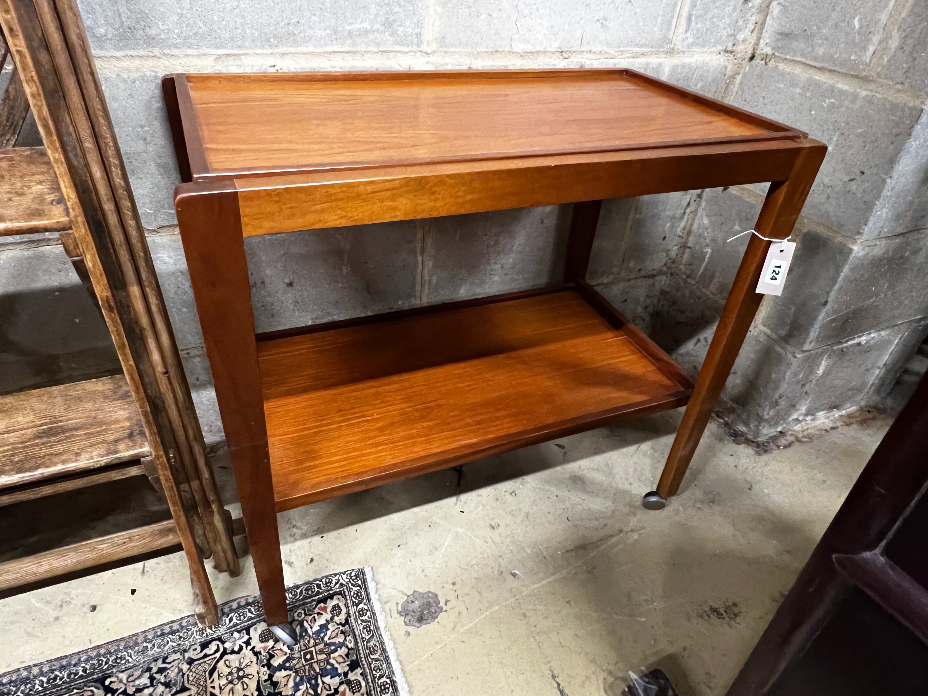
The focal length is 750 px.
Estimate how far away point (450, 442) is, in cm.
92.0
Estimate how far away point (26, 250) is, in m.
0.898
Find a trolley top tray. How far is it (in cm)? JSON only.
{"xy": [439, 116], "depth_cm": 81.2}
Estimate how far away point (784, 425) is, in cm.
127.2
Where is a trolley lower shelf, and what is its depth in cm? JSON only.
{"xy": [451, 388], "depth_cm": 101.6}
